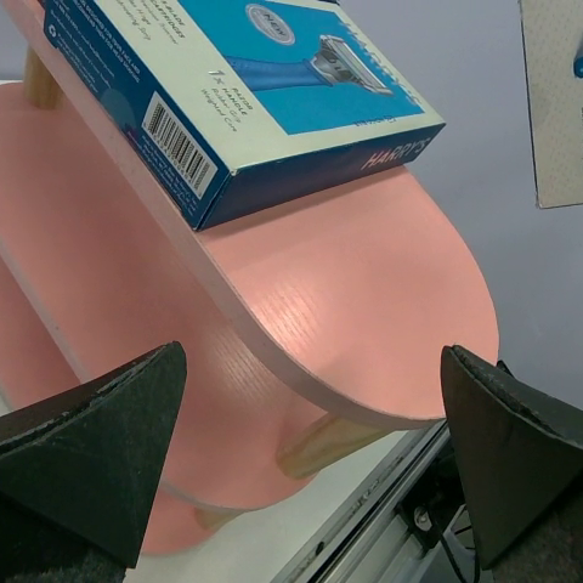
To centre the pink tier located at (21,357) in the next shot, should the wrist yaw left or right? left
If the camera rolled a half turn around its lens axis, which side of the image would the pink tier be on, left or right? right
